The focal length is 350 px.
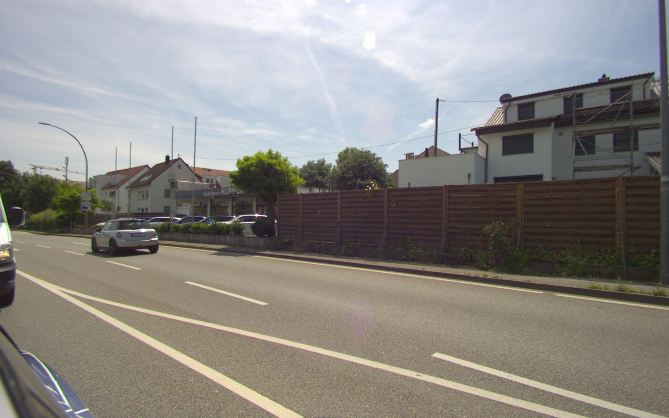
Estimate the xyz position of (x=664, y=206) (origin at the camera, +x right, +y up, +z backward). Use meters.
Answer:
(6.57, 0.02, -6.82)

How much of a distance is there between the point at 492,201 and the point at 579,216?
1.83m

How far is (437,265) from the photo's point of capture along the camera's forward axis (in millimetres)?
8907

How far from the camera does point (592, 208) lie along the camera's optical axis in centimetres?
751

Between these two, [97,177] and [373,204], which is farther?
[97,177]

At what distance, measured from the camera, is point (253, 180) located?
1542 centimetres

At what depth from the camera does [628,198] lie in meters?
7.13

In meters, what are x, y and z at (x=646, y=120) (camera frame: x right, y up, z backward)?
(17.54, 4.69, -19.24)

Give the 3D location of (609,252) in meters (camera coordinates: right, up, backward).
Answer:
(5.89, -0.91, -7.30)

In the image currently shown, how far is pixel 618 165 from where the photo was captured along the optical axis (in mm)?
18639

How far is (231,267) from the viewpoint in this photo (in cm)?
1011

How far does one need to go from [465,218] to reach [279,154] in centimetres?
949

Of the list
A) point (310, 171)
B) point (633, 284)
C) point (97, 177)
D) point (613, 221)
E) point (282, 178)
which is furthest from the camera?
point (97, 177)

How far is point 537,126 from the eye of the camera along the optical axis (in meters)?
20.1

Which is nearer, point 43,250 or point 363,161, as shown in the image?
point 43,250

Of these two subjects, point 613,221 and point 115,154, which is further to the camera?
point 115,154

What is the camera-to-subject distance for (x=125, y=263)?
1122 cm

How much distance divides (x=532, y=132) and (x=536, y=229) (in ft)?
50.3

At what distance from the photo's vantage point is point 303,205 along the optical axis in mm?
13186

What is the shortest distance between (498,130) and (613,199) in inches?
606

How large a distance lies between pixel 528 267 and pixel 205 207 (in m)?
38.2

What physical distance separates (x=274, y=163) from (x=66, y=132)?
90.7 ft

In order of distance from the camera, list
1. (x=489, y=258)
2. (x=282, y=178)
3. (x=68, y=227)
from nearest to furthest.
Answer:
1. (x=489, y=258)
2. (x=282, y=178)
3. (x=68, y=227)
